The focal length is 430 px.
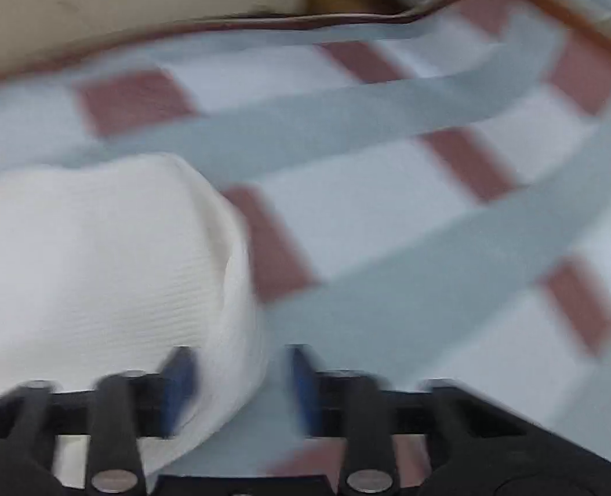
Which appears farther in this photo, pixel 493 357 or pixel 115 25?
pixel 115 25

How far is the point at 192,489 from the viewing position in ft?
0.177

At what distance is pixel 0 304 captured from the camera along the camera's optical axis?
0.134 meters

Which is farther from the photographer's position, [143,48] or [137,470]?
[143,48]

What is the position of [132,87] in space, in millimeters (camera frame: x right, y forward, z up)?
(-108, 250, 105)

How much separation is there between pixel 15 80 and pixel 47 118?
0.186 ft

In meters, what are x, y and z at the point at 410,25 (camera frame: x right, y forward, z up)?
(0.112, 0.388, 0.221)

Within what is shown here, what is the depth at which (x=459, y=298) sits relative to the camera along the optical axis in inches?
8.82

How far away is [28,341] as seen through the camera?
0.132 m

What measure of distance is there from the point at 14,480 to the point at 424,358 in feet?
0.600

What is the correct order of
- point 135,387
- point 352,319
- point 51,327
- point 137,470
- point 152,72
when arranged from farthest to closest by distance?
point 152,72
point 352,319
point 51,327
point 135,387
point 137,470

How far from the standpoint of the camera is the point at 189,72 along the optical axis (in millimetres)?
272

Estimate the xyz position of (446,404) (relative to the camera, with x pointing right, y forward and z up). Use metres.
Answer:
(0.030, 0.083, -0.032)

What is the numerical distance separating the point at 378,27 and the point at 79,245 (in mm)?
352

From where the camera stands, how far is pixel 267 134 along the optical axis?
254 mm

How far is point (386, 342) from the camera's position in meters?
0.198

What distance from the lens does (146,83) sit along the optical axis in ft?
0.839

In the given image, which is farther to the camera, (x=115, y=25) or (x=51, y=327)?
(x=115, y=25)

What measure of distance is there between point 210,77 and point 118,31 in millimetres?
98

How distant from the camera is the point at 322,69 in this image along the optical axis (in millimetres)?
311

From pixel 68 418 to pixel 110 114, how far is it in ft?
0.679

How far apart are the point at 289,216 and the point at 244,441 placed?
0.118 metres

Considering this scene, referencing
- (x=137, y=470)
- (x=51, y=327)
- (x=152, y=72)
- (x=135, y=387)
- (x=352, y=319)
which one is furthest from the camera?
(x=152, y=72)
